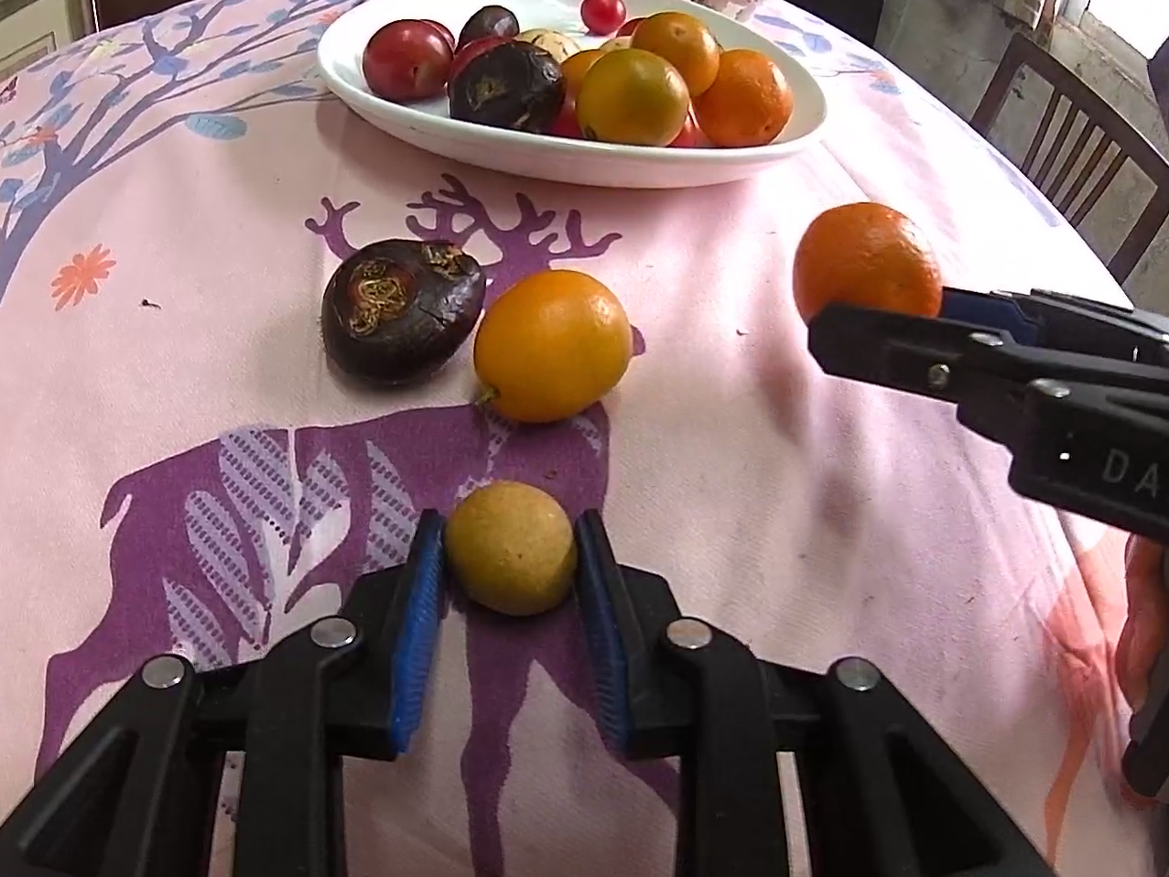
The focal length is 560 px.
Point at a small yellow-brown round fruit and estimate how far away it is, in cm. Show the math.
Pixel: (510, 560)
Edges: (445, 548), (575, 548)
Apparent size = 575 - 445 = 130 px
Physical size ≈ 2.7 cm
Distance from the camera = focal length · physical size / apparent size = 560 · 2.7 / 130 = 11.6 cm
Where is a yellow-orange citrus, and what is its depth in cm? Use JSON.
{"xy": [551, 345], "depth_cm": 12.5}
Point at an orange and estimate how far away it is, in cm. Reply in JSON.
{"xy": [865, 258], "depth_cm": 11.6}
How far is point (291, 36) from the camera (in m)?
0.315
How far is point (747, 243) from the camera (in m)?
0.196
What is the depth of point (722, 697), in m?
0.063
